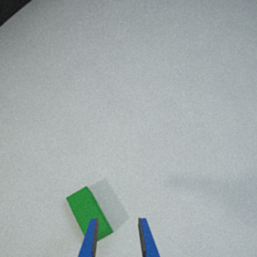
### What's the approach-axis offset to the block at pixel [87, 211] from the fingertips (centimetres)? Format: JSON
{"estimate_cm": 5.1}

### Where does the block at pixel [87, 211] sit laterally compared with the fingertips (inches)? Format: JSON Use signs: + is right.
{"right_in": -1.2}

